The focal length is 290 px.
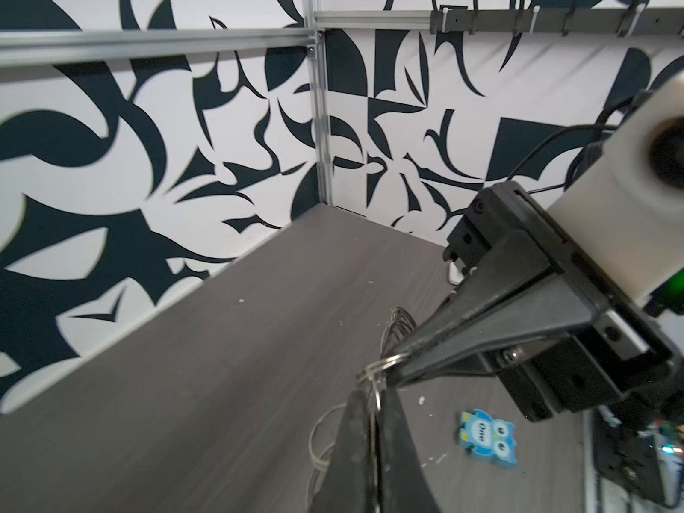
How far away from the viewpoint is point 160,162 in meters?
0.551

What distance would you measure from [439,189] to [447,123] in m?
0.153

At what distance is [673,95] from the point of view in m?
0.064

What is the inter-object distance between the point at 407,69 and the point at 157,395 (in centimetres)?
74.4

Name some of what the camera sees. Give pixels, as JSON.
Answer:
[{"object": "thin silver split ring", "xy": [377, 368]}]

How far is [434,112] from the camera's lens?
63.2 cm

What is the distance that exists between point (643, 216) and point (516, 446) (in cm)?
39.6

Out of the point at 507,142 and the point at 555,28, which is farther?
the point at 507,142

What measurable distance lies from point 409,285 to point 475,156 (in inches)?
12.43

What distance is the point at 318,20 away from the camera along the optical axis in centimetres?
67.4

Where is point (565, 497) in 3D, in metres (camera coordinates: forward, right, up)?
(0.326, 0.267, -0.269)

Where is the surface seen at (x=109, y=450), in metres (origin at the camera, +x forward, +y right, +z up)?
(0.418, -0.301, -0.236)

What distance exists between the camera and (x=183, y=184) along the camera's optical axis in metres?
0.597

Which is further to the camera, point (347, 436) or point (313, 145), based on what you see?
point (313, 145)

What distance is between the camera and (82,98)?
0.443m

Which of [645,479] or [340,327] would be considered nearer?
[645,479]

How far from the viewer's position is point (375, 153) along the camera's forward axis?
77.9cm

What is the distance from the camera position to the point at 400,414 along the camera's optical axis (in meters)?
0.080
